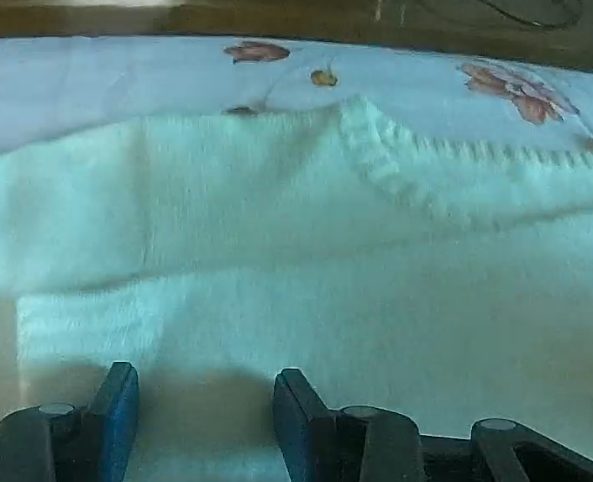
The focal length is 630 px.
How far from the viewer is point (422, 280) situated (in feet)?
0.650

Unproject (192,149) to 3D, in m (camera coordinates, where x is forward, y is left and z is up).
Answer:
(0.235, 0.039, 0.035)

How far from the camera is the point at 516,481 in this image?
8.2 cm

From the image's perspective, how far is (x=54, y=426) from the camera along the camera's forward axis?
96 mm

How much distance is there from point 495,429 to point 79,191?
0.161m

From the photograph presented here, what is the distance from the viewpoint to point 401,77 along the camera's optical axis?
32.0 centimetres

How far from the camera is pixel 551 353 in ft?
0.597

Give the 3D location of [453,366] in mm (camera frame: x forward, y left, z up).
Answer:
(173, -45, -35)

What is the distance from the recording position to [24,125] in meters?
0.239

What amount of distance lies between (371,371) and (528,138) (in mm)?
177

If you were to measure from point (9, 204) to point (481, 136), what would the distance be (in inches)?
8.15

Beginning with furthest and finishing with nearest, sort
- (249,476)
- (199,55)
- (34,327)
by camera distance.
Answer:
1. (199,55)
2. (34,327)
3. (249,476)

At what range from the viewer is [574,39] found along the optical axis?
704mm

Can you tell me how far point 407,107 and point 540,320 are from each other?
0.138 m

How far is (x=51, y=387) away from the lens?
147 millimetres

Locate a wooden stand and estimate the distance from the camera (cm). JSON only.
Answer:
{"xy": [291, 12], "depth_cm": 63.0}

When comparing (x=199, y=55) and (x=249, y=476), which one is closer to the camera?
(x=249, y=476)

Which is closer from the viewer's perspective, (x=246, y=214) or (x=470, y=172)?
(x=246, y=214)
